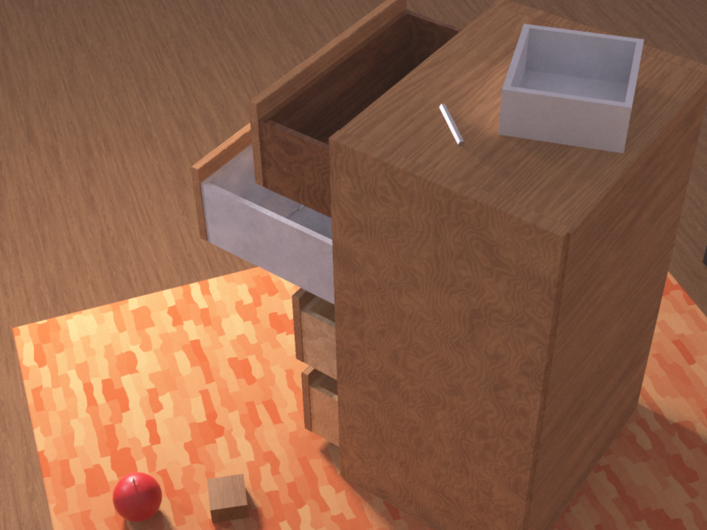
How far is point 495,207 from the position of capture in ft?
3.83

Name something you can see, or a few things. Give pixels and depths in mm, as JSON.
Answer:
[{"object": "bin", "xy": [574, 75], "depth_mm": 1332}, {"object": "block", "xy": [227, 498], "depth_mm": 1591}]

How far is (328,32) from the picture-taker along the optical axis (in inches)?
162.76

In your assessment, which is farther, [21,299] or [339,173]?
[21,299]

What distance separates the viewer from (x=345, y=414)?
155.3 cm

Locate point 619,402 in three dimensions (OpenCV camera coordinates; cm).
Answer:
(37.1, 19.2, 162.4)

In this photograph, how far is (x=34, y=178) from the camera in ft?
11.59

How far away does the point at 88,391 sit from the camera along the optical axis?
1777mm

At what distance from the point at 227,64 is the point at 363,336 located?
2711 mm

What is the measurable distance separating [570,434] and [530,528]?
132mm

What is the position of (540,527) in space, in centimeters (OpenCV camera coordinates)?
(24.4, 34.3, 152.1)

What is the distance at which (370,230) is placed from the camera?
1.30m

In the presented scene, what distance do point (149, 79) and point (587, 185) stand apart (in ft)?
9.63

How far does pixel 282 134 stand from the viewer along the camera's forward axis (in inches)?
53.00

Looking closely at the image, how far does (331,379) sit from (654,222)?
0.52 metres

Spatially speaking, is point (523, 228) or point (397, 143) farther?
point (397, 143)

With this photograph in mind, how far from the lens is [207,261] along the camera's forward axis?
324.3 centimetres

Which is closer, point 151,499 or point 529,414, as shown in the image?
point 529,414
